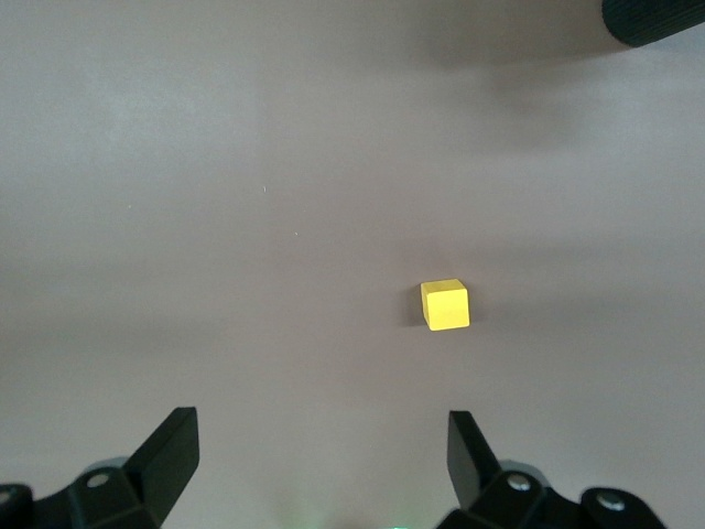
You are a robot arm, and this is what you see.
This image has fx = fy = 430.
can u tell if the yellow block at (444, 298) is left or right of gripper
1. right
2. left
1
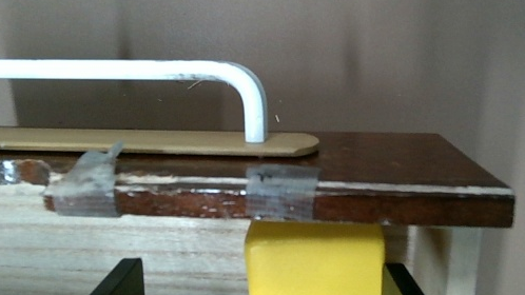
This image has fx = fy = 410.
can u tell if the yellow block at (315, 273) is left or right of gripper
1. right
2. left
1
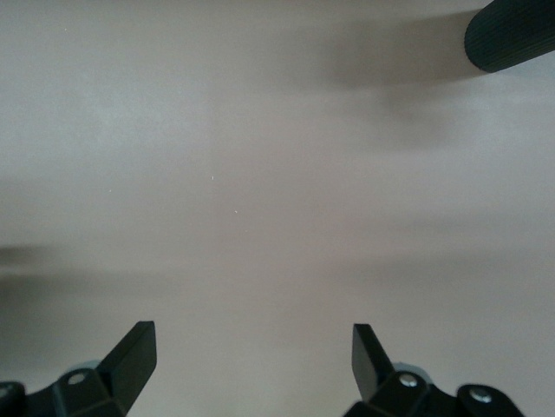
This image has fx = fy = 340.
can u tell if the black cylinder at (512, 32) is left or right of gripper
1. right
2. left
1
